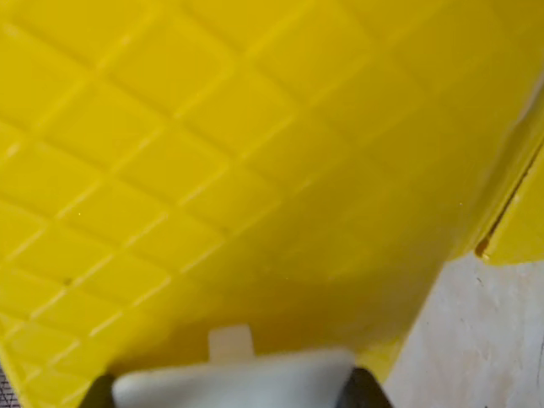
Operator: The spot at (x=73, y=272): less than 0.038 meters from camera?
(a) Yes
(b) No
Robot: (b)
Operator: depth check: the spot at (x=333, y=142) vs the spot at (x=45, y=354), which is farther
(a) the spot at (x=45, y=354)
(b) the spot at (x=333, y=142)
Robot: (a)
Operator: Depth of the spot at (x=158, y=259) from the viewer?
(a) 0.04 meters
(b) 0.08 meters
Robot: (b)
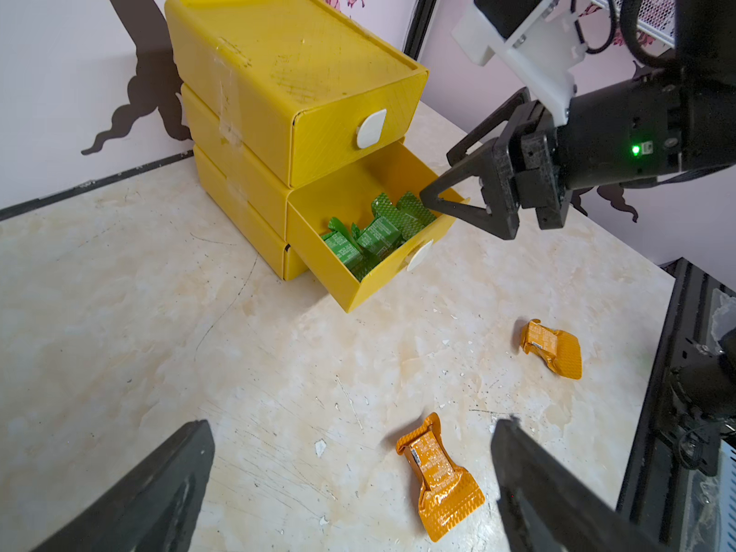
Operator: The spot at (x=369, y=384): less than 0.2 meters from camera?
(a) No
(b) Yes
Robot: (a)
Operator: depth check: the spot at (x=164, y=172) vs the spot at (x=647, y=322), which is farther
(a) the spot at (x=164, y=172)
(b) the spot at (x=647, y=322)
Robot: (b)
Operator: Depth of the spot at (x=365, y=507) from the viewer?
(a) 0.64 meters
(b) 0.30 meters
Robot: (b)
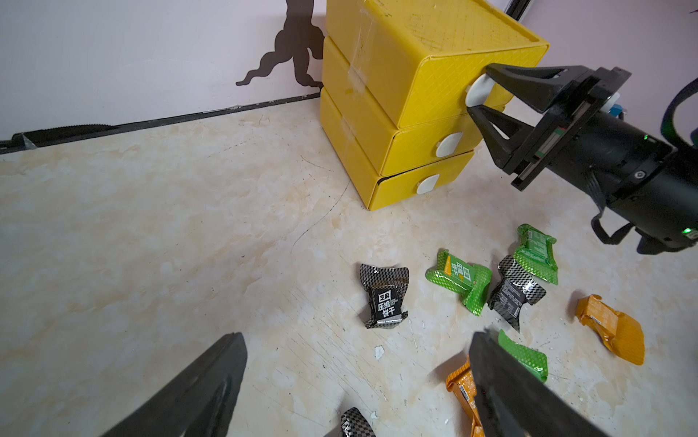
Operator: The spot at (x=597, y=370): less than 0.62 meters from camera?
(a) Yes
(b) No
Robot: (a)
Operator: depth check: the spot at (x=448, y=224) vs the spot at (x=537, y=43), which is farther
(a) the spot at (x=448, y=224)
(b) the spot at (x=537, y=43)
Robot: (a)
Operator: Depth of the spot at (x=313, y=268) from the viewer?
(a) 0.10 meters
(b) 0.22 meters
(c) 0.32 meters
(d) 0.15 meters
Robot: (c)
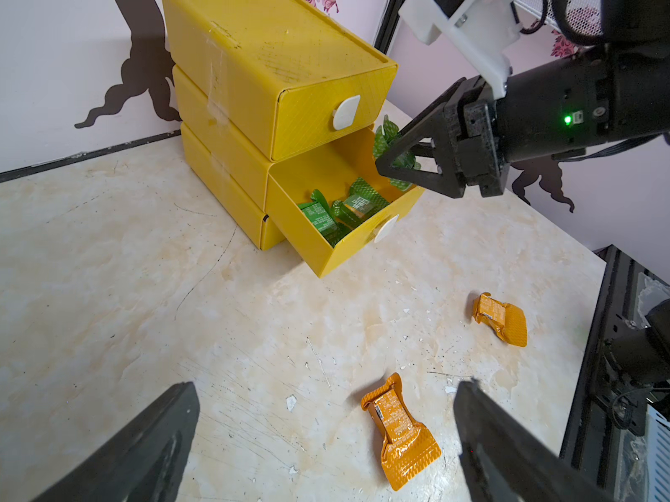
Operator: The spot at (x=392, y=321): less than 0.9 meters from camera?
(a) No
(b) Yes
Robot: (b)
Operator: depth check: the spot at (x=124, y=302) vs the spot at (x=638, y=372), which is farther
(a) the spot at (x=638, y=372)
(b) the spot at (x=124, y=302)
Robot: (a)
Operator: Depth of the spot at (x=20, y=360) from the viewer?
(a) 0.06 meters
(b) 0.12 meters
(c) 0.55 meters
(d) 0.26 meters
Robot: (d)
